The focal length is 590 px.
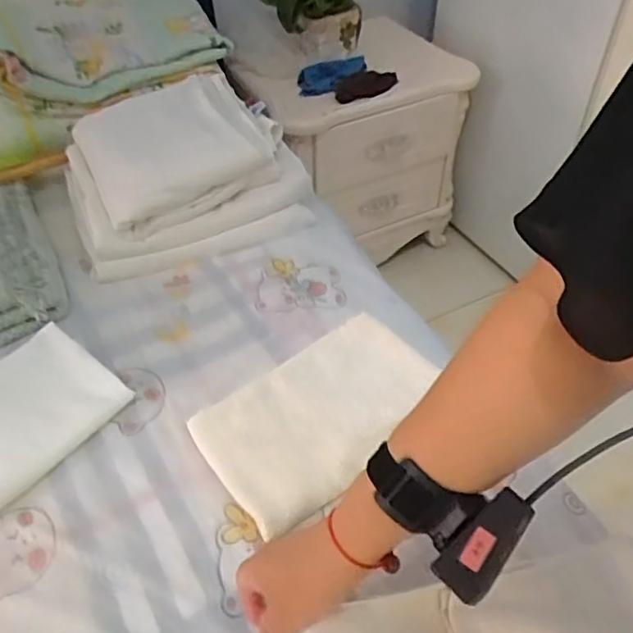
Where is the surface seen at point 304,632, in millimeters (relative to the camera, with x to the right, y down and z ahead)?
(-8, 220, 413)

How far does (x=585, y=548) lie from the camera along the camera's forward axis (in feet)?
1.696

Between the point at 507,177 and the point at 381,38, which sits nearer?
the point at 381,38

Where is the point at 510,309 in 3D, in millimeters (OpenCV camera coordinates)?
(113, -4, 346)

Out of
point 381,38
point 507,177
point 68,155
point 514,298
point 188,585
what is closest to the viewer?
point 514,298

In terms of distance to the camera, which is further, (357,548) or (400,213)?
(400,213)

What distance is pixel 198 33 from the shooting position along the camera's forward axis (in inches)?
40.18

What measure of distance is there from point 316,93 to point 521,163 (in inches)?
23.37

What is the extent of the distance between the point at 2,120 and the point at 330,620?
2.809ft

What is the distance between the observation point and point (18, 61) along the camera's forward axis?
84.9 cm

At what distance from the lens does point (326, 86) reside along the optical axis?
116.5cm

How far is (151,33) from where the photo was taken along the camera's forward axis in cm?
101.5

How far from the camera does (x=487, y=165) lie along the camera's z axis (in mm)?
1433

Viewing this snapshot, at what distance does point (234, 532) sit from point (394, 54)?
44.27 inches

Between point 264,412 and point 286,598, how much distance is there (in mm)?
223

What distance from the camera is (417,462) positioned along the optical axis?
36.3 cm

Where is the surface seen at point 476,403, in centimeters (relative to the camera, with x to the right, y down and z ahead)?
(9.4, 5.1, 34.9)

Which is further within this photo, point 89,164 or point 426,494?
point 89,164

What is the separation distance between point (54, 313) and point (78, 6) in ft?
1.902

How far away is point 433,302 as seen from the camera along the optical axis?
1.440 meters

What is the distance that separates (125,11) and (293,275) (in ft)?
1.923

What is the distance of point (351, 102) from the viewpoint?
112.0 centimetres

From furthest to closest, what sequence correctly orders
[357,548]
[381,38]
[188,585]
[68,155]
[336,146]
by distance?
[381,38] > [336,146] > [68,155] > [188,585] > [357,548]
